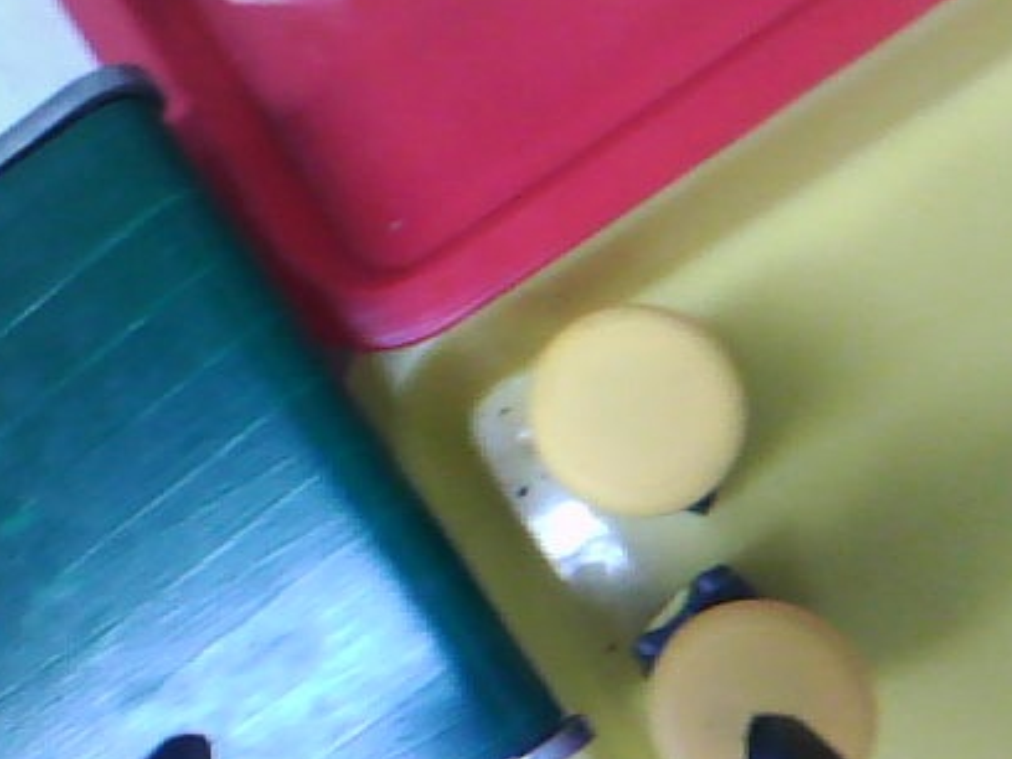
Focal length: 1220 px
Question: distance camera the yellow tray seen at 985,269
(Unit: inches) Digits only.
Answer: 11.1

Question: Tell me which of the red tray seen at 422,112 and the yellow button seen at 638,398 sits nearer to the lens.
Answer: yellow button

